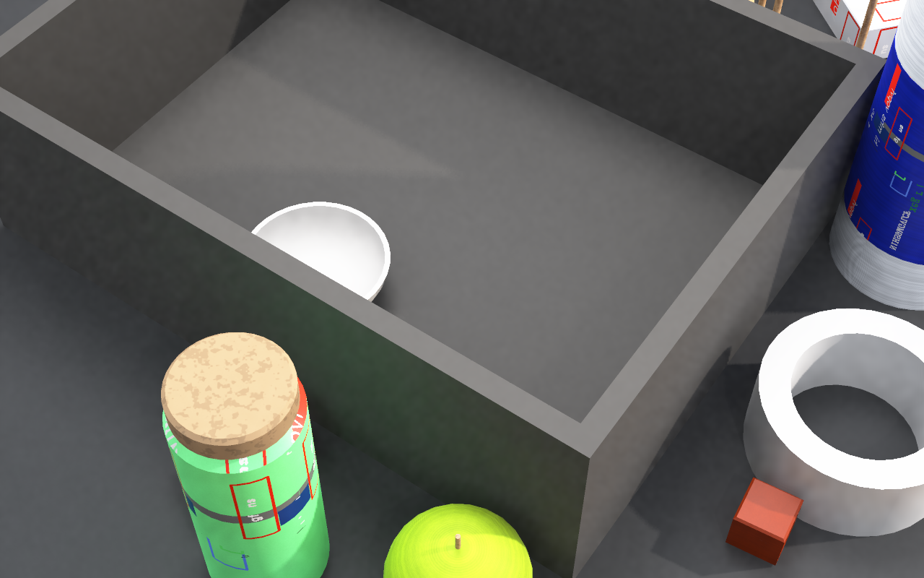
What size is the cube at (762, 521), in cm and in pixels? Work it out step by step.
Real size ~ 3.5 cm
Endpoints: (749, 552), (778, 488)
Size in the image = sqrt((778 - 749)**2 + (552 - 488)**2) = 70 px
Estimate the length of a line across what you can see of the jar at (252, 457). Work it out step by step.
Real size ~ 5.9 cm
Endpoints: (176, 470), (314, 448)
Size in the image = sqrt((314 - 176)**2 + (470 - 448)**2) = 140 px
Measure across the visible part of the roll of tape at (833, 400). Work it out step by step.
Real size ~ 11.5 cm
Endpoints: (833, 309), (833, 532)
Size in the image = 532 - 309 = 223 px
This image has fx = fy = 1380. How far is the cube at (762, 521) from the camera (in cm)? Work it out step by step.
Distance = focal length * real size / size in the image = 1380 * 3.5 / 70 = 69.0 cm
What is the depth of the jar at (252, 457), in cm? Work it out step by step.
Distance = focal length * real size / size in the image = 1380 * 5.9 / 140 = 58.2 cm
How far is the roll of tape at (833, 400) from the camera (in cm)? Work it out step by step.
Distance = focal length * real size / size in the image = 1380 * 11.5 / 223 = 71.2 cm
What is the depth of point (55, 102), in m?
0.788
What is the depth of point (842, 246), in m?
0.789
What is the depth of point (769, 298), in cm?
77.5
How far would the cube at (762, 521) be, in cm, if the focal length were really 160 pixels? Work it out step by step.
Distance = focal length * real size / size in the image = 160 * 3.5 / 70 = 8.0 cm
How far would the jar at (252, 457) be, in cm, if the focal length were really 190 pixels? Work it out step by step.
Distance = focal length * real size / size in the image = 190 * 5.9 / 140 = 8.0 cm
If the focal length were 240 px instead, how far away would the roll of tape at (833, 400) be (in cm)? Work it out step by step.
Distance = focal length * real size / size in the image = 240 * 11.5 / 223 = 12.4 cm
